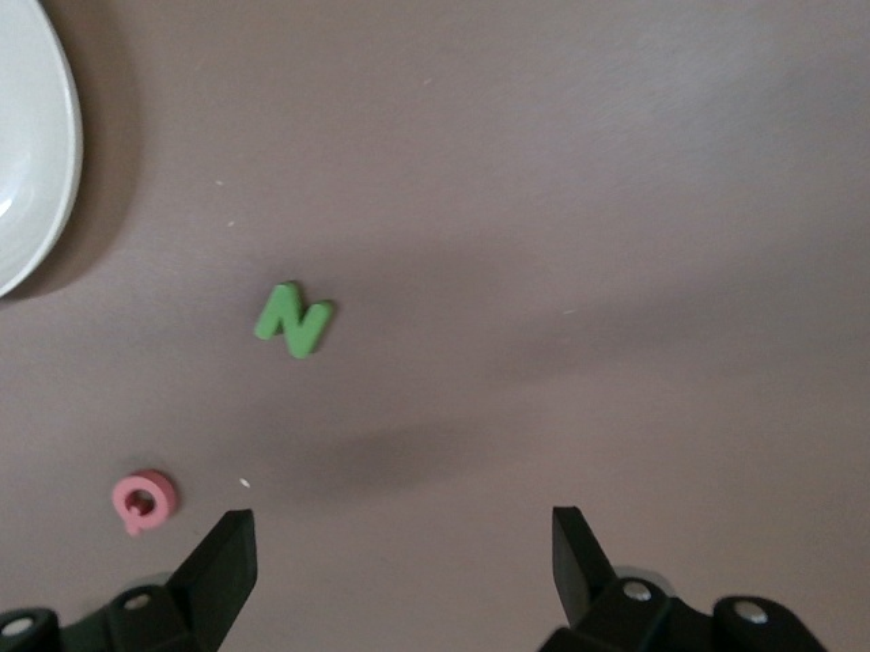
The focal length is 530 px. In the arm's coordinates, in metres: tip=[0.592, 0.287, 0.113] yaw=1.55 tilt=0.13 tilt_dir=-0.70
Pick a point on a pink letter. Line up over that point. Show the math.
Pink letter: pixel (143, 499)
Going straight down, the gripper lands at: (433, 393)
Gap right in the image: about -0.170 m
Gap up in the image: about -0.067 m
Image right, in the arm's axes = (cos(yaw), sin(yaw)) = (cos(1.55), sin(1.55)) = (0.021, 1.000)
Image up, in the arm's axes = (-sin(yaw), cos(yaw)) = (-1.000, 0.021)
Move = gap right * image right + gap up * image up = -0.170 * (0.021, 1.000) + (-0.067) * (-1.000, 0.021) = (0.063, -0.171) m
New position = tip + move = (0.592, 0.287) + (0.063, -0.171) = (0.655, 0.116) m
Distance to move = sqrt(0.063^2 + (-0.171)^2) = 0.182 m
Lined up already (within 0.02 m)? 0.182 >= 0.02, so no
